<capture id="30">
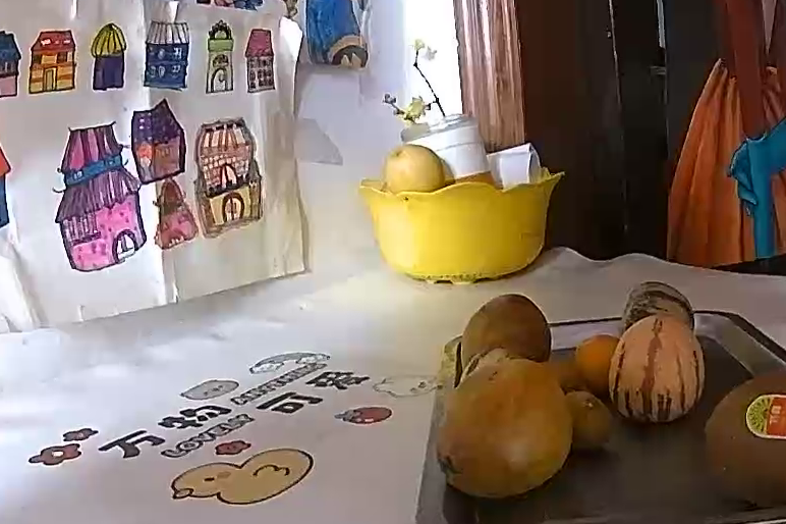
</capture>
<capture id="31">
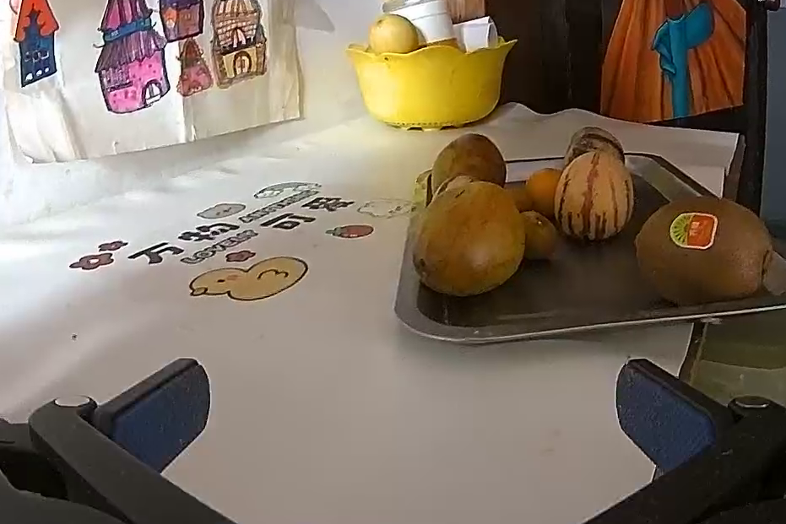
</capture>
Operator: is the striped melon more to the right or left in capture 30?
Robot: right
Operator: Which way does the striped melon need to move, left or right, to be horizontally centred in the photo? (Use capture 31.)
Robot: left
